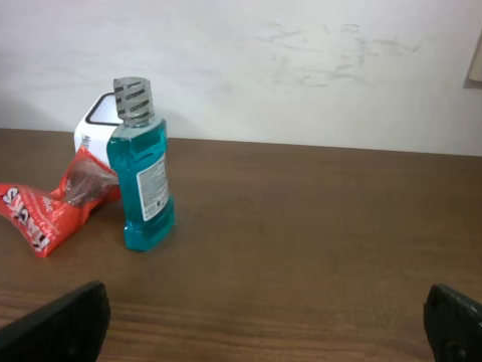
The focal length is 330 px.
In the camera image, if the gripper moves a little to the right, is it moving away from or toward the Listerine bottle near column 138, row 145? Away from.
If a perception system reported the Listerine bottle near column 138, row 145's side relative to the gripper in the camera view without error, which side would it report, right or left? Left.
Ignoring the half of the frame that the part of the red snack bag near column 48, row 215 is in, which half remains to look at, left or right? Right.
